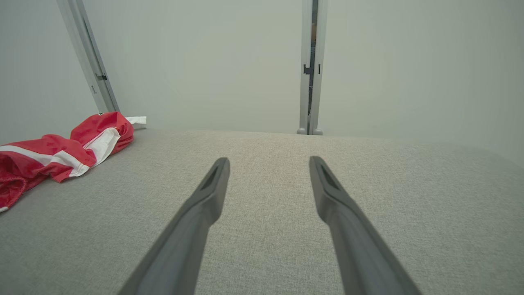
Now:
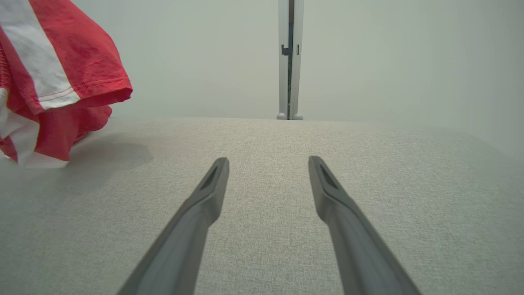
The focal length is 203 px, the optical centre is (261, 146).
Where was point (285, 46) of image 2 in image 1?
[307, 65]
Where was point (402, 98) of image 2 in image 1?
[423, 116]
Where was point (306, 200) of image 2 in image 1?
hidden
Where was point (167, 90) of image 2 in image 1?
[194, 105]
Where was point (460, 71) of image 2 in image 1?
[482, 90]
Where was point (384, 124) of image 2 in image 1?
[406, 141]
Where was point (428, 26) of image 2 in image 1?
[448, 47]
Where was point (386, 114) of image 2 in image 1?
[407, 131]
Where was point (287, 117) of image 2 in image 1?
[307, 132]
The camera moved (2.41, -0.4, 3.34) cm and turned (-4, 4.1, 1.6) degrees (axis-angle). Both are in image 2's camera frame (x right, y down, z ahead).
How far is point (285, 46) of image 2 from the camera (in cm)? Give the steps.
In image 1: (307, 65)
Lens distortion: small
With the camera's turn undone = (307, 65) rotated by (4, -4.1, -1.6) degrees = (291, 48)
Parallax in x = 291 - 285 = 6 px, too small to triangulate
Estimated depth ≈ 73.5 cm
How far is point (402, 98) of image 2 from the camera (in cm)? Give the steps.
In image 1: (423, 116)
Lens distortion: small
With the camera's turn undone = (423, 116) rotated by (4, -4.1, -1.6) degrees = (401, 99)
Parallax in x = 401 - 402 = -1 px, too small to triangulate
Estimated depth ≈ 74.3 cm
